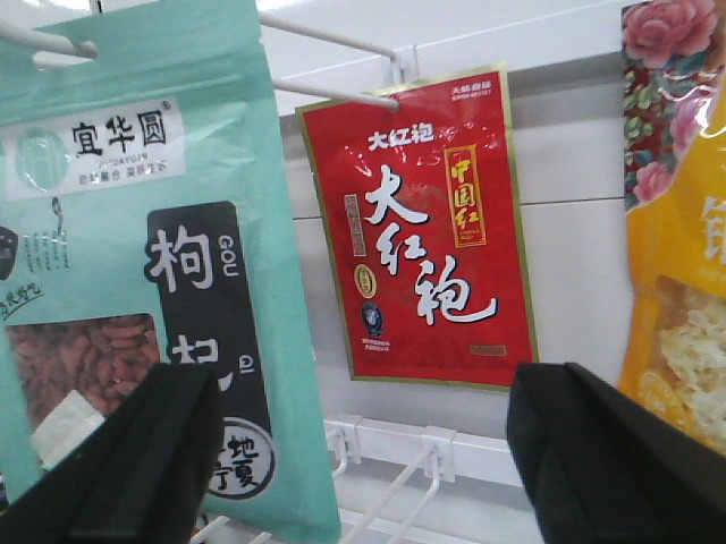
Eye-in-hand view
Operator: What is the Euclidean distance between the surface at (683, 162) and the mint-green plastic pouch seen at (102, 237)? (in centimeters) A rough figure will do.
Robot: It's about 29 centimeters.
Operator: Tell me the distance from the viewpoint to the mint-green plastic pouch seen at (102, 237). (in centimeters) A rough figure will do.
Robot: It's about 19 centimeters away.
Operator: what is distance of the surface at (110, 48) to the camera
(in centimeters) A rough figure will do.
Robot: I'd say 18 centimeters.
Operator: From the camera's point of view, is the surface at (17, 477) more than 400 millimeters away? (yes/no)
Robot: no
